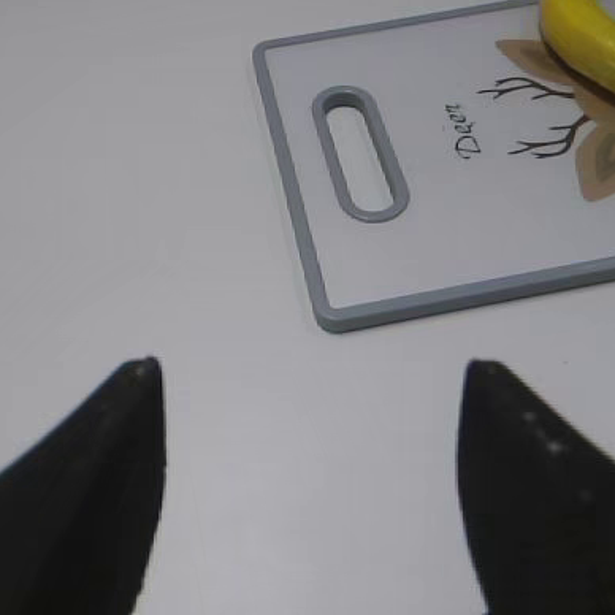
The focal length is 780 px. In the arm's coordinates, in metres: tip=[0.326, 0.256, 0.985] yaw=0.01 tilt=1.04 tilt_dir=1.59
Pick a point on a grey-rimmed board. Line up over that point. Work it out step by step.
Grey-rimmed board: at (332, 314)
Spot straight below the gripper: below the picture
Offset right in the picture ~ 0.012 m
Offset up in the picture ~ 0.152 m
Picture right, in the arm's axes = (cos(yaw), sin(yaw)) = (cos(0.01), sin(0.01)) = (1.000, 0.010)
Picture up, in the arm's axes = (-sin(yaw), cos(yaw)) = (-0.010, 1.000)
Move = offset right * picture right + offset up * picture up = 0.012 * (1.000, 0.010) + 0.152 * (-0.010, 1.000) = (0.010, 0.152) m
Target = tip + move = (0.326, 0.256) + (0.010, 0.152) = (0.336, 0.408) m
Distance to move = sqrt(0.010**2 + 0.152**2) = 0.152 m
Lined up already (within 0.02 m)? 0.152 >= 0.02, so no
